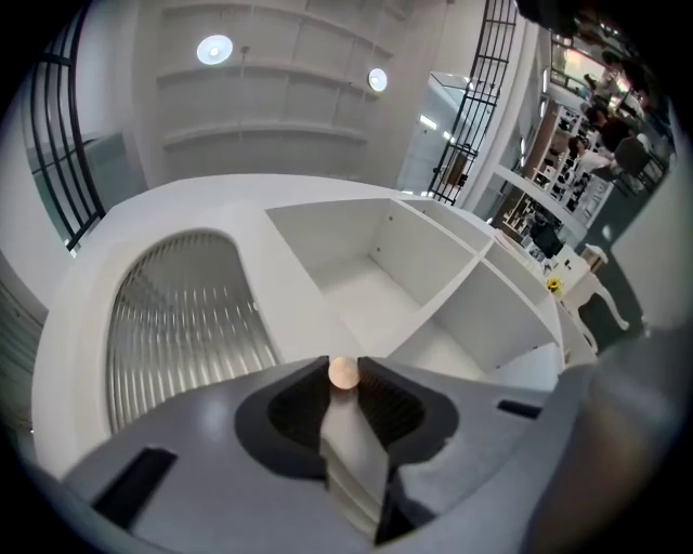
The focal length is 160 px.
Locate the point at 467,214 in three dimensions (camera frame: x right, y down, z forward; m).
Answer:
(1.604, -0.827, 1.802)

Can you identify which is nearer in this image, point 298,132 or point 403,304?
point 403,304

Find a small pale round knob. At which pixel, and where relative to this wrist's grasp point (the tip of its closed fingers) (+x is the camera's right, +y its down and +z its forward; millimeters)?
(342, 370), offset (-11, 16, 1)

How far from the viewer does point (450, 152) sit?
3506mm

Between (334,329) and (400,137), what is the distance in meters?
5.976

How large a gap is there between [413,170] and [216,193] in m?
5.997

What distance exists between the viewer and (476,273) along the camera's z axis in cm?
34.9

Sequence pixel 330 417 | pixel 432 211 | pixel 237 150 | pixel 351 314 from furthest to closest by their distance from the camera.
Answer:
pixel 237 150
pixel 432 211
pixel 351 314
pixel 330 417

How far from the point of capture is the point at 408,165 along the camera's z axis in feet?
15.052

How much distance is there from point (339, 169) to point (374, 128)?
1.811 meters

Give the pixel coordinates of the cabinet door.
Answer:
[289,315]

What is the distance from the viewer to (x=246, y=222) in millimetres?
229

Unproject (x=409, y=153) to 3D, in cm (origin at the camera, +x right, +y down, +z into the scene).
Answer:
(200.3, -391.6, 423.5)

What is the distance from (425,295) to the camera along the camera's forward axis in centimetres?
50.2

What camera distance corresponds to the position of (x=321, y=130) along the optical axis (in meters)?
3.528

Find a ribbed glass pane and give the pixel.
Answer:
[185,326]

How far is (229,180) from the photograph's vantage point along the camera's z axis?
1.088 metres

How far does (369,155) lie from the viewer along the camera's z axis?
4881mm

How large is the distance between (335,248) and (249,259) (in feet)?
1.093

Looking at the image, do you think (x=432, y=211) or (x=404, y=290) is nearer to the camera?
(x=404, y=290)
